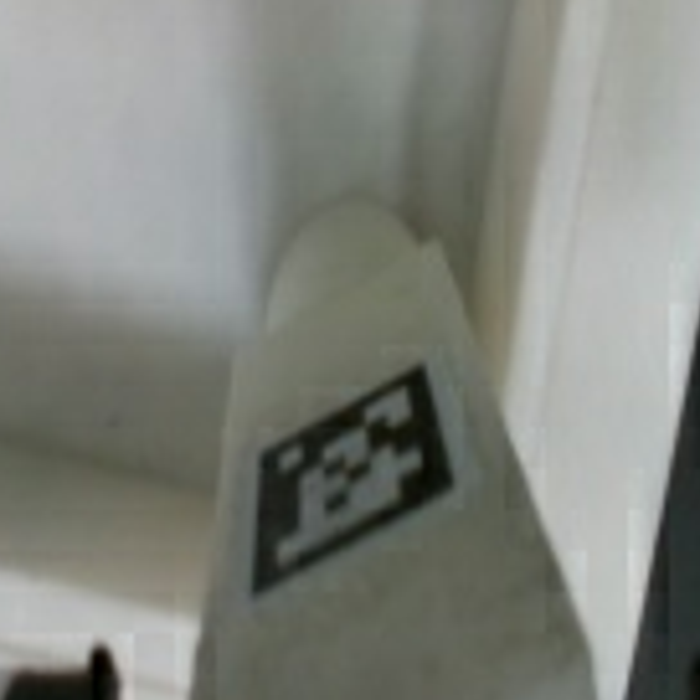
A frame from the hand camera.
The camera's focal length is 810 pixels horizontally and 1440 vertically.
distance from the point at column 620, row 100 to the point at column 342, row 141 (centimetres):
4.8
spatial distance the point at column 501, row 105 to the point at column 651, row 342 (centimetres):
3.5
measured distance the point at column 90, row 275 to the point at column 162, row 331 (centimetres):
1.4
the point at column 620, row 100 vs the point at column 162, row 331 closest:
point at column 620, row 100
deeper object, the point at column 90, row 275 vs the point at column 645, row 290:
point at column 90, row 275
